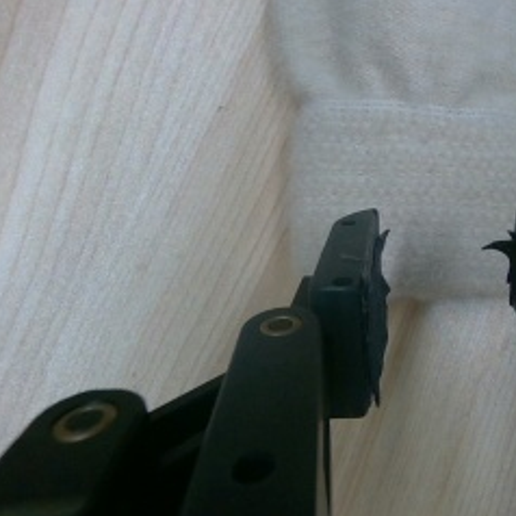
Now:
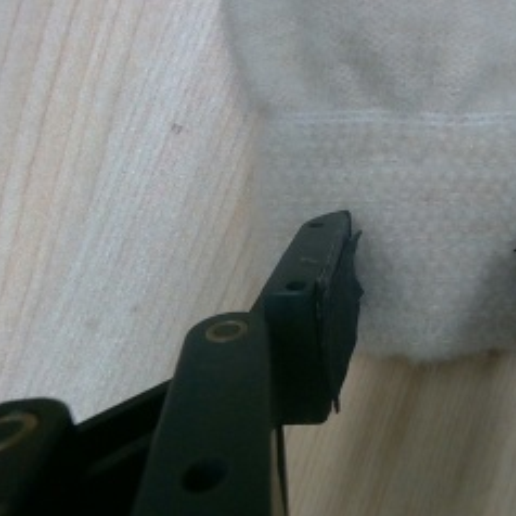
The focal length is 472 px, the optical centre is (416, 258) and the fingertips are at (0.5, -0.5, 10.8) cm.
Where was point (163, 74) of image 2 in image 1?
[214, 66]
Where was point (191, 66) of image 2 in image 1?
[238, 60]
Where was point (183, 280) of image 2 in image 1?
[221, 234]
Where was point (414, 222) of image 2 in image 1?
[421, 187]
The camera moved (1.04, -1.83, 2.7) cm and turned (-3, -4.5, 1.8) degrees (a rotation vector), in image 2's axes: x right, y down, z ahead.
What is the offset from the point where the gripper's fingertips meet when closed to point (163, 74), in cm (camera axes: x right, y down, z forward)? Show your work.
In image 1: (214, 66)
Lens distortion: small
Corrected for the turn = (214, 66) rotated by (3, 4.5, -1.8) degrees = (246, 49)
Shift in x = 246 - 163 = 83 px
Pixels from centre = 246 - 416 = -170 px
Depth = (focal length * move right - pixels from centre * move ahead) / shift = (472 * 1.04 - (-170) * 2.7) / 83 = (490.88 - (-459)) / 83 = 949.88 / 83 = 11.4 cm
Right of the camera = (x - centre x) * depth / focal length = (163 - 416) * 11.4 / 472 = -6.1 cm
Down from the camera = (y - centre y) * depth / focal length = (74 - 258) * 11.4 / 472 = -4.4 cm
Offset = (right, down, depth) - fingertips = (-6.1, -4.4, 11.4) - (0.5, -0.5, 10.8) = (-6.6, -3.9, 0.6) cm
Between the fingers? no
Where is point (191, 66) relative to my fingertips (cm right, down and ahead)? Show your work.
In image 1: (238, 60)
Lens distortion: small
Corrected for the turn = (238, 60) rotated by (3, 4.5, -1.8) degrees = (269, 41)
Shift in x = 269 - 191 = 78 px
Pixels from centre = 269 - 416 = -147 px
Depth = (focal length * move right - pixels from centre * move ahead) / shift = (472 * 1.04 - (-147) * 2.7) / 78 = (490.88 - (-396.9)) / 78 = 887.78 / 78 = 11.4 cm
Right of the camera = (x - centre x) * depth / focal length = (191 - 416) * 11.4 / 472 = -5.4 cm
Down from the camera = (y - centre y) * depth / focal length = (66 - 258) * 11.4 / 472 = -4.6 cm
Offset = (right, down, depth) - fingertips = (-5.4, -4.6, 11.4) - (0.5, -0.5, 10.8) = (-5.9, -4.1, 0.6) cm
Between the fingers? no
